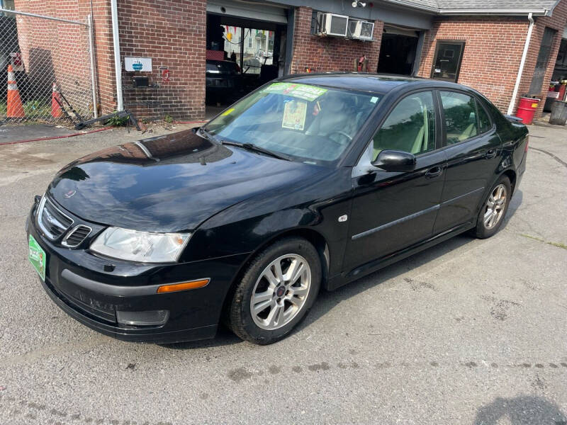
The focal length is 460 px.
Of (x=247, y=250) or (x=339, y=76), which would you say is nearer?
(x=247, y=250)

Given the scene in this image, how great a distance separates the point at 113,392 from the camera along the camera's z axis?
249cm

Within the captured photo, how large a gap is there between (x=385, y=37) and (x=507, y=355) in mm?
16312

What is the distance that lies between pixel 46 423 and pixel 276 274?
143 cm

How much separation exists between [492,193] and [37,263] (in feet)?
14.0

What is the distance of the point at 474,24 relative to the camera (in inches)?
596

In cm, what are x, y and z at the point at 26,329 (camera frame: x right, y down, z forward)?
(-165, 75, 295)

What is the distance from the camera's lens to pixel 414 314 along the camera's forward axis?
3502mm

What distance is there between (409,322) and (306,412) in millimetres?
1248

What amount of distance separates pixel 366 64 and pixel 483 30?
4.48 metres

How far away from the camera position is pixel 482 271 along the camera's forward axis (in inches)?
169

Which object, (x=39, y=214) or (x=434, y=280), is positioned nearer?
(x=39, y=214)

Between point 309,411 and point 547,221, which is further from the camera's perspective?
point 547,221

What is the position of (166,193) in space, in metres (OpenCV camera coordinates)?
(-0.68, -0.11, 2.70)

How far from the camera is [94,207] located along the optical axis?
2627 millimetres

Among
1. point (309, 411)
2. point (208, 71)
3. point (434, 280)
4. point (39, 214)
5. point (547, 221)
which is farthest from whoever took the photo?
point (208, 71)

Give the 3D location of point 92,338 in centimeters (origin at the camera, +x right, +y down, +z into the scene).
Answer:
(-121, 80, 292)

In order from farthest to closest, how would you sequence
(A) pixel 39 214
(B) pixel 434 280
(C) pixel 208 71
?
(C) pixel 208 71 > (B) pixel 434 280 > (A) pixel 39 214

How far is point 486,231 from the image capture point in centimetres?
498

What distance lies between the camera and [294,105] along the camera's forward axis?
3746mm

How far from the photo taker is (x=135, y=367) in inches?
106

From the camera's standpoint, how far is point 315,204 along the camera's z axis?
294 centimetres

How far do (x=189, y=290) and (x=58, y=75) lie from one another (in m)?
10.5
